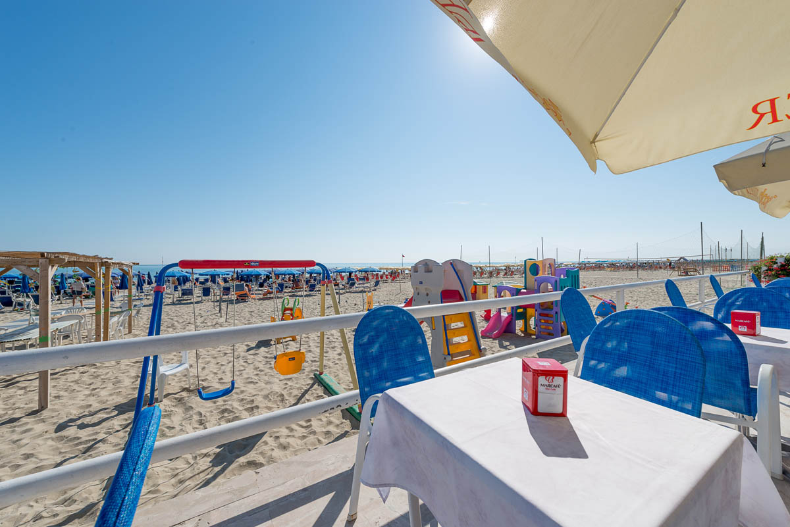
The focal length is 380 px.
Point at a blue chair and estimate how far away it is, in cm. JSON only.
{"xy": [735, 383], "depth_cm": 203.0}
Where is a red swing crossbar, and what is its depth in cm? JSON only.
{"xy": [245, 262], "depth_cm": 363.7}
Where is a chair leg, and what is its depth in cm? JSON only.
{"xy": [360, 456], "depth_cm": 191.9}
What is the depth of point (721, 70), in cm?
215.4
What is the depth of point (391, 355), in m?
2.19
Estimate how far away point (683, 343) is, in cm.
183.7
